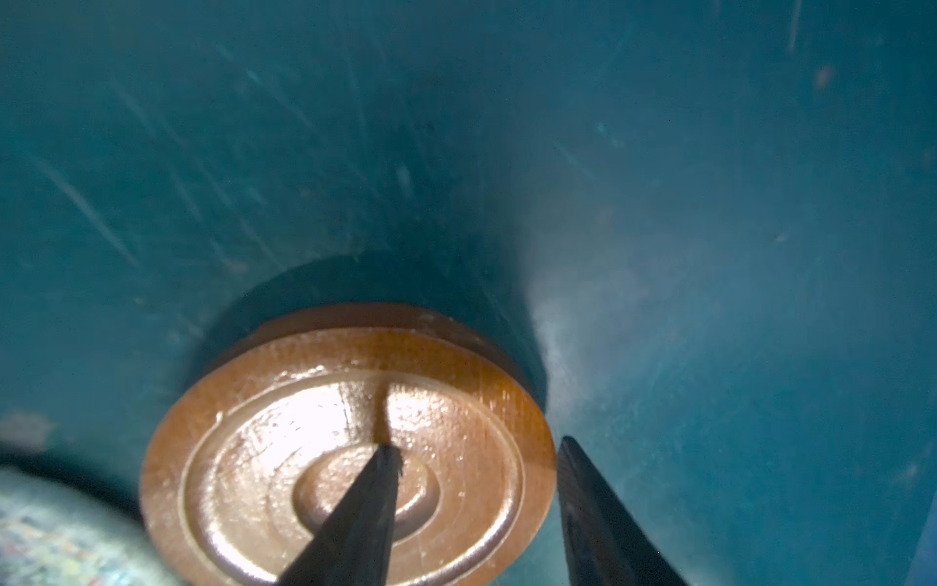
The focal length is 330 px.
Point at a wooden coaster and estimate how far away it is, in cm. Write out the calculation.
Pixel: (343, 379)
Edge pixels: (151, 444), (553, 444)
Span in the image = 553 - 151 = 402 px
Physical span ≈ 9.9 cm
Distance = focal length · physical span / span in the image = 330 · 9.9 / 402 = 8.1 cm
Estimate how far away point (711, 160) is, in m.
0.084
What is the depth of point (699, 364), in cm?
10.9
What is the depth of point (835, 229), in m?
0.097
